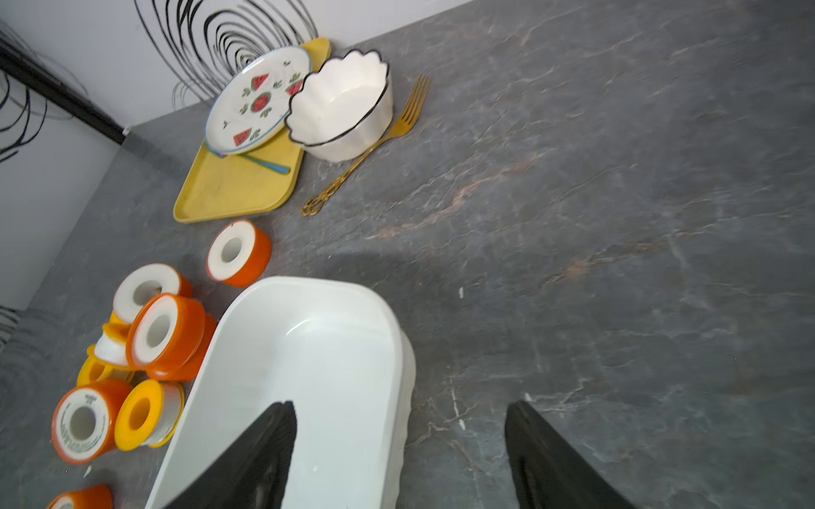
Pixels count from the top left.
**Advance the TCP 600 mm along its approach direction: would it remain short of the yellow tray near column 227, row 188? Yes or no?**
No.

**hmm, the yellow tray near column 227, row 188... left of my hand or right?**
Left.

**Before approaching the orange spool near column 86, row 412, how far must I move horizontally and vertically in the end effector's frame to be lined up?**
331 mm left and 185 mm down.

